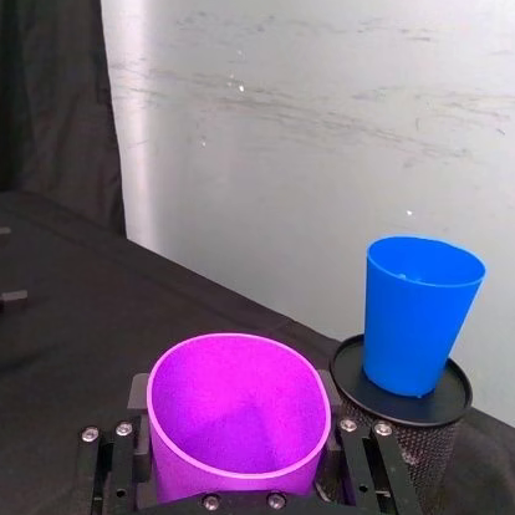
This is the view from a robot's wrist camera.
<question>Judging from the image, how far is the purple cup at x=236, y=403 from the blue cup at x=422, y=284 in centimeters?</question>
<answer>14.0 cm</answer>
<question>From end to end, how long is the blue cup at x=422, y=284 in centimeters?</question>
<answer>9.6 cm</answer>
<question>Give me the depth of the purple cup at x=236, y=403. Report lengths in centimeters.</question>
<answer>16.5 cm</answer>
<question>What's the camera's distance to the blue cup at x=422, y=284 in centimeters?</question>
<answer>25.4 cm</answer>
